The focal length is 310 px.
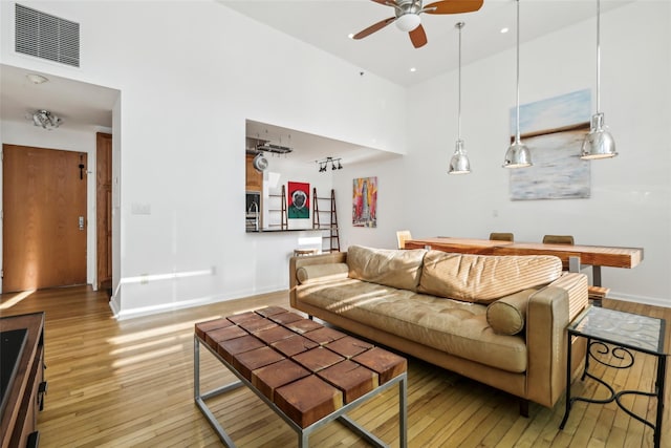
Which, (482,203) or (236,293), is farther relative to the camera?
(482,203)

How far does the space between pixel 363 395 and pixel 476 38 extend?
5.36m

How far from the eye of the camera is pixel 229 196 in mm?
4082

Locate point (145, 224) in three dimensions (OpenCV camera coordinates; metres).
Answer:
(-2.12, 0.00, 3.44)

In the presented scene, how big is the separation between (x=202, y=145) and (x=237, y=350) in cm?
305

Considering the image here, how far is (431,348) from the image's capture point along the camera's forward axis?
1975mm

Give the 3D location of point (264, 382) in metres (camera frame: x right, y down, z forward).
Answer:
(-0.28, 0.62, 1.21)

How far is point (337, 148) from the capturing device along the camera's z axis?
596 cm

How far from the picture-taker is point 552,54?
456 cm

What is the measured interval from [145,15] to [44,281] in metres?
4.08

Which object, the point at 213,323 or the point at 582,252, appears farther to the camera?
the point at 582,252

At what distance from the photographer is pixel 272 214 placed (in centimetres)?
743

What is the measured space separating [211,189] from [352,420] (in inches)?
125

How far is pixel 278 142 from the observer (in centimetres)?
558

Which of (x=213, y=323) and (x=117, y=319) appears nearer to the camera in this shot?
(x=213, y=323)

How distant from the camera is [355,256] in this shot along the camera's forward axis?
10.5ft

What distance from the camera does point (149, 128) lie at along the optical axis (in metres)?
3.43

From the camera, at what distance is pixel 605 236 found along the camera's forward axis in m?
4.13

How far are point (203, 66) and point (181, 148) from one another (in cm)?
108

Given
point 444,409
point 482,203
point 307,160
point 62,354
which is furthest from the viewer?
point 307,160

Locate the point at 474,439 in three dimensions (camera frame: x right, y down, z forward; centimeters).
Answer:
(69, 106, 153)

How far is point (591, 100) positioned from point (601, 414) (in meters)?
4.24

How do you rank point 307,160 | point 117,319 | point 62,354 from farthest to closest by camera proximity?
point 307,160, point 117,319, point 62,354
